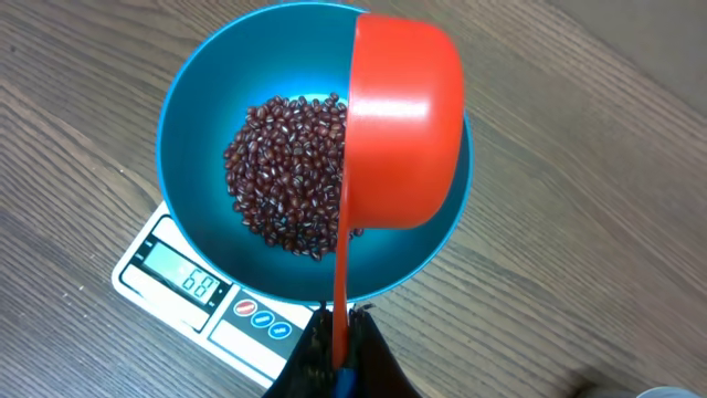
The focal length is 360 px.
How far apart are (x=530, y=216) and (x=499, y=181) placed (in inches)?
1.57

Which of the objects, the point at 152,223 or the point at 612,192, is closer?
the point at 152,223

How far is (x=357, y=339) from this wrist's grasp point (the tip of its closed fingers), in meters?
0.021

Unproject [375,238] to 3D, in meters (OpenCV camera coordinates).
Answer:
(0.016, 0.027, 0.240)

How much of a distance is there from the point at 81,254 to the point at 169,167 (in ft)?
0.451

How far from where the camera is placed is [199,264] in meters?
0.245

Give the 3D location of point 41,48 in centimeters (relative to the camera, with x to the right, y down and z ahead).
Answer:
(-23.8, -11.5, 27.4)

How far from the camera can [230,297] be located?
0.805 feet

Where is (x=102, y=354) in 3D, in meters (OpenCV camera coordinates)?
(-0.171, 0.108, 0.245)

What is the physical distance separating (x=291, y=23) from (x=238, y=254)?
0.445 feet

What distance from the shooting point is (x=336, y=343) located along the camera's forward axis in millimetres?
72

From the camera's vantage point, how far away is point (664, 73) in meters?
0.359

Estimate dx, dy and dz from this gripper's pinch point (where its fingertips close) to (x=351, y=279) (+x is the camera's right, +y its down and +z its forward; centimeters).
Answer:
(0.1, 1.1, 10.8)

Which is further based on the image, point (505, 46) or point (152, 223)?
point (505, 46)

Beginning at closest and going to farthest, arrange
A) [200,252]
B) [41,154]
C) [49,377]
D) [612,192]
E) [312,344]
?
[312,344] < [200,252] < [49,377] < [41,154] < [612,192]

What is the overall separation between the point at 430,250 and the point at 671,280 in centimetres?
28.3

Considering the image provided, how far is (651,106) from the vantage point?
1.148ft

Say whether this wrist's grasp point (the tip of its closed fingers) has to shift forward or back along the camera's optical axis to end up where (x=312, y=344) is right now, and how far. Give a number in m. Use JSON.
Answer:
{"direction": "back", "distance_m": 0.023}

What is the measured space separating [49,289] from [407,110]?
0.285 m

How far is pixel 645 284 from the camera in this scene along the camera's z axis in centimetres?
31.5

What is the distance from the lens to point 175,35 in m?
0.291

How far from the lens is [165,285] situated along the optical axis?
0.793ft

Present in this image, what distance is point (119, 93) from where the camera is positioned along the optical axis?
0.906 feet

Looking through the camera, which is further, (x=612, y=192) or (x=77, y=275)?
(x=612, y=192)

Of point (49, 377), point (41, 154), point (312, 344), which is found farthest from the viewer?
point (41, 154)

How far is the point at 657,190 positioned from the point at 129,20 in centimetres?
49.0

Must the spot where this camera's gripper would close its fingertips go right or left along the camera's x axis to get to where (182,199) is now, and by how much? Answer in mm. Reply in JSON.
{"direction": "left", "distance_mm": 86}
